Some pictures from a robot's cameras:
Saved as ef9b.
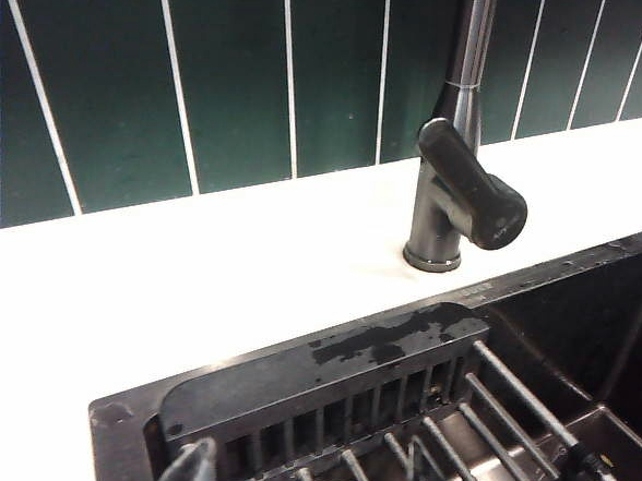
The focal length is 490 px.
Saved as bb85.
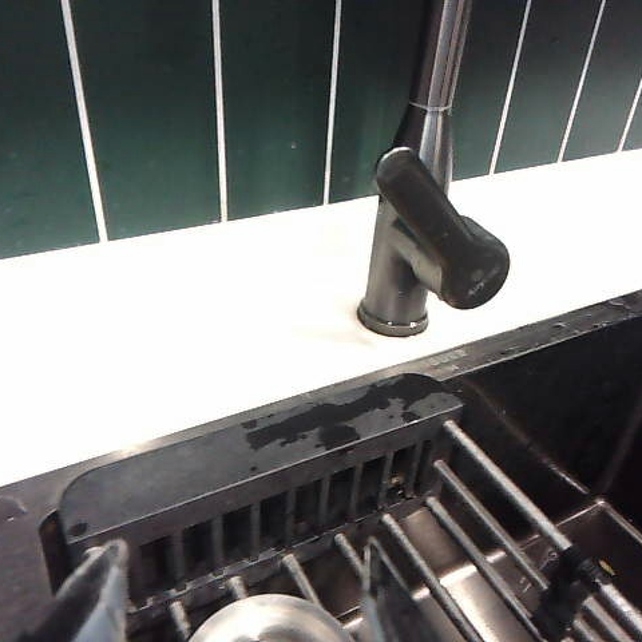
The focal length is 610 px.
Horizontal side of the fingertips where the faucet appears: right
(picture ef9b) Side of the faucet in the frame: right.
